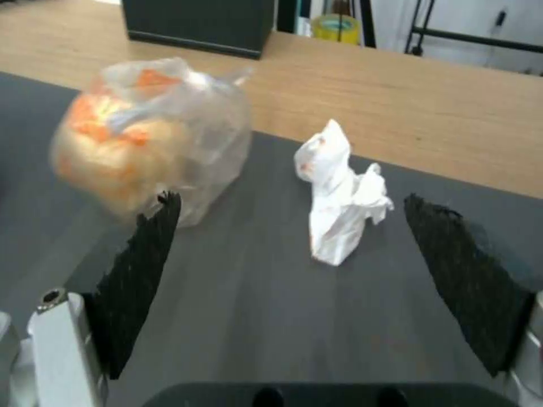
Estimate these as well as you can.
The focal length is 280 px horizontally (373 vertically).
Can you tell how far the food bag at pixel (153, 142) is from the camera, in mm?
153
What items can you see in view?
Plastic bag, crumpled tissue, dark mat, dark box, yellow tape roll
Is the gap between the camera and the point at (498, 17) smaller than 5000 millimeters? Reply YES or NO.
YES.
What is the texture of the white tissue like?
It is crumpled and full of creases.
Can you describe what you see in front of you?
A clear plastic bag with orange markings and a crumpled white tissue lie on a dark mat on a wooden surface, with my two black-tipped gripper fingers at the sides.
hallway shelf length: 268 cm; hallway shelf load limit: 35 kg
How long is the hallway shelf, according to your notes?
The hallway shelf is 268 cm long.
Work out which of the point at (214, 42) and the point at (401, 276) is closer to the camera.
point at (401, 276)
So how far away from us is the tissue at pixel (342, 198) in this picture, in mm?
185
